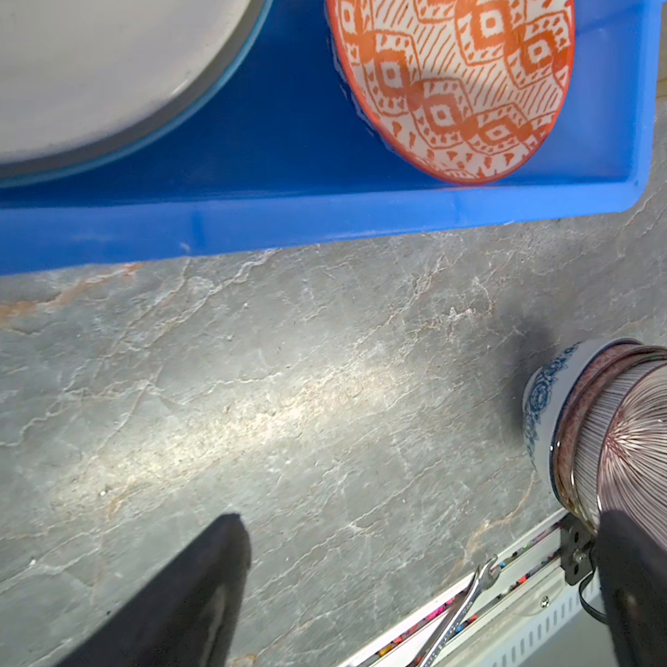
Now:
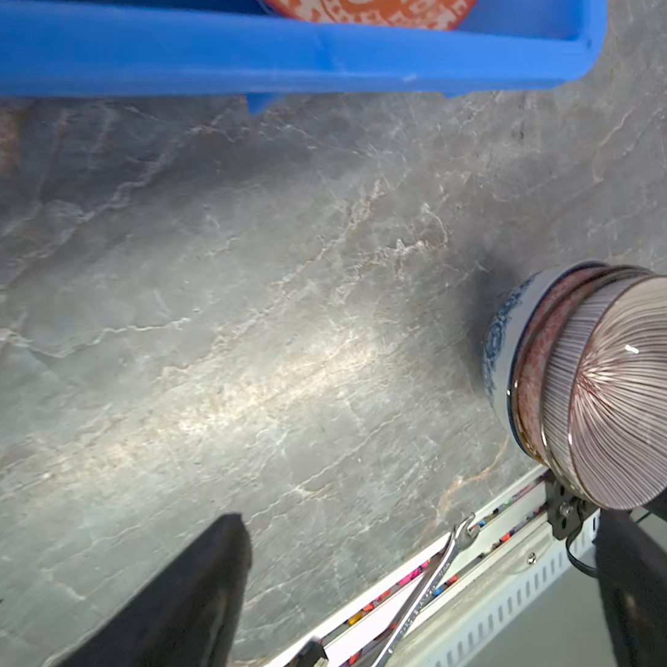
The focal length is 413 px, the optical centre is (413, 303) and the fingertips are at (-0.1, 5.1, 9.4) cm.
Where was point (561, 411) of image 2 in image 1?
[591, 468]
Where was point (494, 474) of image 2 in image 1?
[516, 519]
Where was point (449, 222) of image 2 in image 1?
[494, 293]
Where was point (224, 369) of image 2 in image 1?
[303, 417]
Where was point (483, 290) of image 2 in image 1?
[518, 351]
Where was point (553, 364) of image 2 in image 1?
[586, 427]
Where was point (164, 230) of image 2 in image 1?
[272, 300]
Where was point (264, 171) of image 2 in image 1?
[353, 252]
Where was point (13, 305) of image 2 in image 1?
[153, 360]
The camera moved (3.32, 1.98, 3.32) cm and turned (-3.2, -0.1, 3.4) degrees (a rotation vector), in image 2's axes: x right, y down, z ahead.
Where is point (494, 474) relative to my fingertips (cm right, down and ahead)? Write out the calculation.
In image 1: (516, 519)
Lens distortion: small
Corrected for the turn = (516, 519) rotated by (3.2, 0.1, -3.4) degrees = (526, 484)
Disparity in x = 526 - 494 = 32 px
Pixels from centre = 526 - 413 = 113 px
Depth = (focal length * move right - pixels from centre * move ahead) / disparity = (413 * 3.32 - 113 * 3.32) / 32 = (1371.16 - 375.16) / 32 = 996 / 32 = 31.1 cm
Right of the camera ~ 6.1 cm
Down from the camera ~ 12.0 cm
Offset = (right, down, depth) - fingertips = (6.1, 12.0, 31.1) - (-0.1, 5.1, 9.4) = (6.2, 6.9, 21.7) cm
Between the fingers? no
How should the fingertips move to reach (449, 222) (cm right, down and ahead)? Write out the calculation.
In image 1: (494, 293)
Lens distortion: small
Corrected for the turn = (494, 293) rotated by (3.2, 0.1, -3.4) degrees = (494, 265)
Disparity in x = 494 - 449 = 45 px
Pixels from centre = 494 - 413 = 81 px
Depth = (focal length * move right - pixels from centre * move ahead) / disparity = (413 * 3.32 - 81 * 3.32) / 45 = (1371.16 - 268.92) / 45 = 1102.24 / 45 = 24.5 cm
Right of the camera ~ 2.1 cm
Down from the camera ~ -4.5 cm
Offset = (right, down, depth) - fingertips = (2.1, -4.5, 24.5) - (-0.1, 5.1, 9.4) = (2.2, -9.6, 15.1) cm
Between the fingers? no
